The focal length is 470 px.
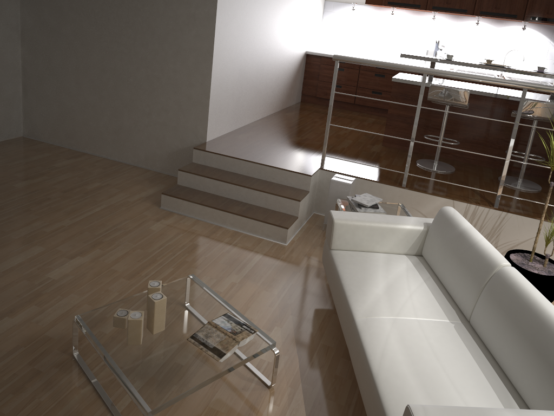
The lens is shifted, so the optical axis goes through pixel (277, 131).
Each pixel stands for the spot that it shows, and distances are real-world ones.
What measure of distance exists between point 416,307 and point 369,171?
204cm

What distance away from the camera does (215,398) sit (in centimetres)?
228

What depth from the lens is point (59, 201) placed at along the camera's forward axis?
4.13m

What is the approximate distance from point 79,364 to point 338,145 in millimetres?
3471

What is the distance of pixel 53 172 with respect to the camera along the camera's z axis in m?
4.75

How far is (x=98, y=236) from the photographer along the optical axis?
3630mm

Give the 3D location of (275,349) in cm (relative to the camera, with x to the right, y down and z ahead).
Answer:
(-1, 107, 233)

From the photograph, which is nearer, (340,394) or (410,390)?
(410,390)

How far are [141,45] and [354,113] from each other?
3.44m

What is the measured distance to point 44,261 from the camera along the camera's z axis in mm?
3225

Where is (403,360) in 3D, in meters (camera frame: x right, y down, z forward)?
(0.56, 1.01, 2.10)

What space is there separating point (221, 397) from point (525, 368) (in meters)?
1.37

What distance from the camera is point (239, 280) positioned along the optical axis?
3.27 m

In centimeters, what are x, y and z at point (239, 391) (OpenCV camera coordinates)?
(-19, 128, 233)

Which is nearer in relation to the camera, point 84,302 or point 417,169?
point 84,302

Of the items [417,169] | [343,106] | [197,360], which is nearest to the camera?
[197,360]

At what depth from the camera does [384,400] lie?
1.89 meters

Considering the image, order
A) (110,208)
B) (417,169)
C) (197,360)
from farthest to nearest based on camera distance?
(417,169) > (110,208) > (197,360)

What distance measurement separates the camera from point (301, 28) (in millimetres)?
6858

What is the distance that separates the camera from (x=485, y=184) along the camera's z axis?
448cm

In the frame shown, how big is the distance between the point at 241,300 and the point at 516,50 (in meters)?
5.45

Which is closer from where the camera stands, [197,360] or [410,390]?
[410,390]

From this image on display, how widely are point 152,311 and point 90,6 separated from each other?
3.76 m
